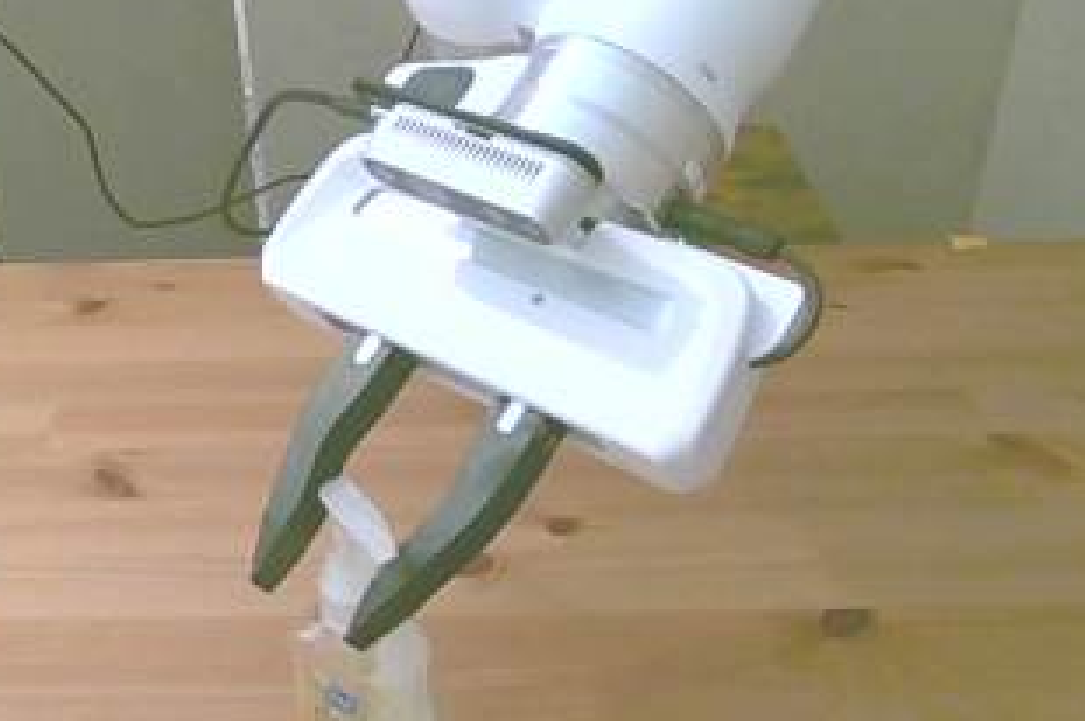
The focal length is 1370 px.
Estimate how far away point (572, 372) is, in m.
0.467
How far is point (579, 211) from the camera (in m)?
0.491
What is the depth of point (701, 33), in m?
0.496
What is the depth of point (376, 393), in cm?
50.9
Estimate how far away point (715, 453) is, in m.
0.456
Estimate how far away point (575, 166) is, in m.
0.480
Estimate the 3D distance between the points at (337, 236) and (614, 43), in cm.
12.8
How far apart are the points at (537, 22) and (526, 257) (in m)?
0.098
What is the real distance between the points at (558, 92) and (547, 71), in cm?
1.2
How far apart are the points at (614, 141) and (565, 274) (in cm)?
5.0
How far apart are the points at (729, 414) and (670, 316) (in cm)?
3.9
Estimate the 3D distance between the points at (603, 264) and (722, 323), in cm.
5.2
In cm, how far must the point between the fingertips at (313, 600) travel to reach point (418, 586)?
4.0
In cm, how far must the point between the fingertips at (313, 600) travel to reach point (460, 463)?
7.3
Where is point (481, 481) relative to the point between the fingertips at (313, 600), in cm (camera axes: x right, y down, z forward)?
5.9, -4.4, -1.8
